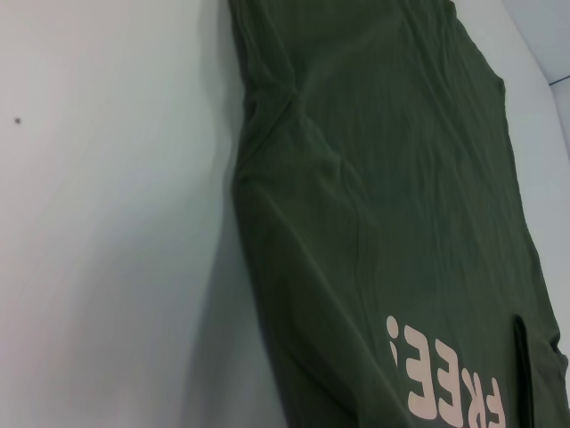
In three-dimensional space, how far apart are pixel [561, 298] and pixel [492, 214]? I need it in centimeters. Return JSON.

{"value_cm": 20.8}

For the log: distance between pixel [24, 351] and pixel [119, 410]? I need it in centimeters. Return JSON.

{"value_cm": 3.7}

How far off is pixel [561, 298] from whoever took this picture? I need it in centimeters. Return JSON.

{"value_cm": 67.5}

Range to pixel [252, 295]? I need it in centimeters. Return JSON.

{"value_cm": 24.4}

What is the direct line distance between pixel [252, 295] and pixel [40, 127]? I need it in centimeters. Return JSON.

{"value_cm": 11.2}

